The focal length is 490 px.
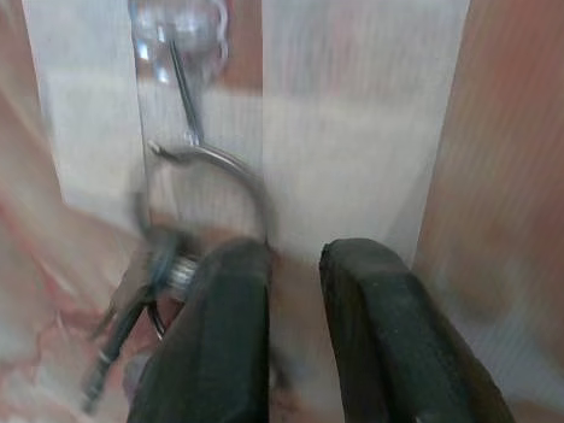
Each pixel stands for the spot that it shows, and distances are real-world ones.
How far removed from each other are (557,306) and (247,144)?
0.249 ft

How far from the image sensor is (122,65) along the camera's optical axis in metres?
0.118

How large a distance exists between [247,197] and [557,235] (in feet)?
0.222

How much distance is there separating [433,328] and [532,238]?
0.043 m

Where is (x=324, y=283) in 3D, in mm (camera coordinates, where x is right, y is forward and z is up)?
(9, 109, -16)

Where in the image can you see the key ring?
(209, 189)

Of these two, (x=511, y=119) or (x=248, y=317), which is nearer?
(x=248, y=317)

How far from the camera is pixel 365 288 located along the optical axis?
0.078 meters

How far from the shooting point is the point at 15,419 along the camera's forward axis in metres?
0.268

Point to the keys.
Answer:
(136, 305)

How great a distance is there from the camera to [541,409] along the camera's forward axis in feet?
0.379

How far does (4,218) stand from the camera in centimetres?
17.6

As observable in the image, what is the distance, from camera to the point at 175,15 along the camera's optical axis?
10.7 cm

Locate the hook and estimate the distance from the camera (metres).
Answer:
[172,51], 0.111 metres

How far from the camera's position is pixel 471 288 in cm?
10.9

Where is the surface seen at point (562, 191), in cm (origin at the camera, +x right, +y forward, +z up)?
(5.2, 9.2, 0.4)

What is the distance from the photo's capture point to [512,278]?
0.104 m

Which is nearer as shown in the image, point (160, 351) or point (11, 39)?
point (160, 351)

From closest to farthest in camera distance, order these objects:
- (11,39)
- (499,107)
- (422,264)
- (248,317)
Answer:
(248,317) < (499,107) < (422,264) < (11,39)
